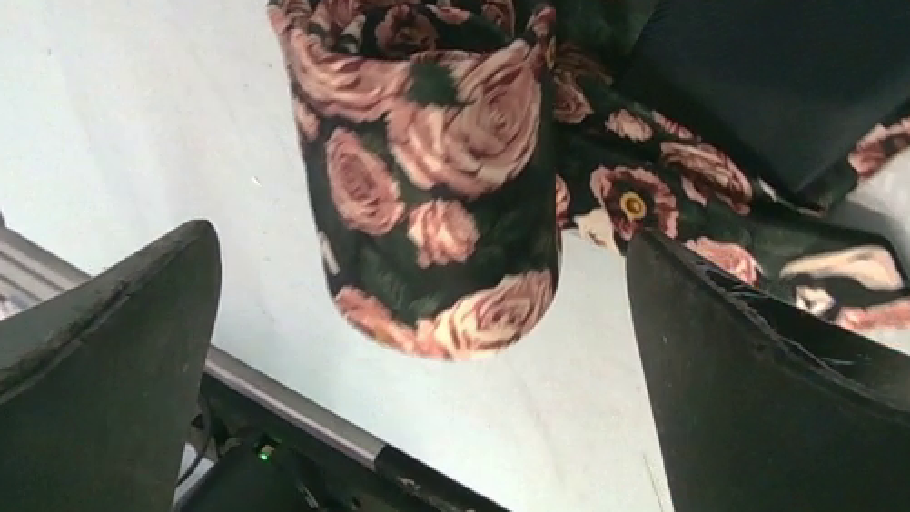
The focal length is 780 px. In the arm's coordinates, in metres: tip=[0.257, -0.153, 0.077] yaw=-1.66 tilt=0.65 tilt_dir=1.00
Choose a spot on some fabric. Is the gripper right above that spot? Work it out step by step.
Fabric: at (460, 31)
Spot straight below the gripper: (423, 243)
Offset right in the image ~ -0.027 m (measured parallel to the ground, though from here the point appears right of the landing spot)
Offset up in the image ~ 0.017 m
Image right, in the arm's axes = (cos(yaw), sin(yaw)) = (cos(-1.66), sin(-1.66)) = (-0.089, -0.996)
Image up, in the arm's axes = (-sin(yaw), cos(yaw)) = (0.996, -0.089)
Move = offset right * image right + offset up * image up = -0.027 * (-0.089, -0.996) + 0.017 * (0.996, -0.089) = (0.019, 0.025) m
Target = tip + move = (0.257, -0.153) + (0.019, 0.025) = (0.276, -0.128) m
Distance to move = sqrt(0.019**2 + 0.025**2) = 0.031 m
Lined up (within 0.02 m)? 0.031 >= 0.02, so no
